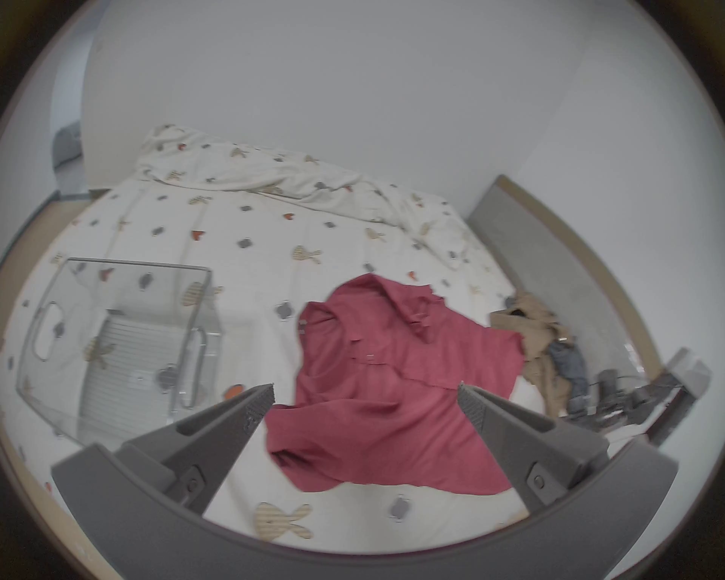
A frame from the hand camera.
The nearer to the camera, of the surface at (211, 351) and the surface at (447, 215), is the surface at (211, 351).
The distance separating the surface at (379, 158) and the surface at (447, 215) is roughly 49 cm.
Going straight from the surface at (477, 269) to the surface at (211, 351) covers 98 cm.
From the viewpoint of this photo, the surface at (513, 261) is 93 cm away.
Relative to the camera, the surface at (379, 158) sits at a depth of 92 cm.
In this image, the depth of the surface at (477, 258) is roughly 91 cm.
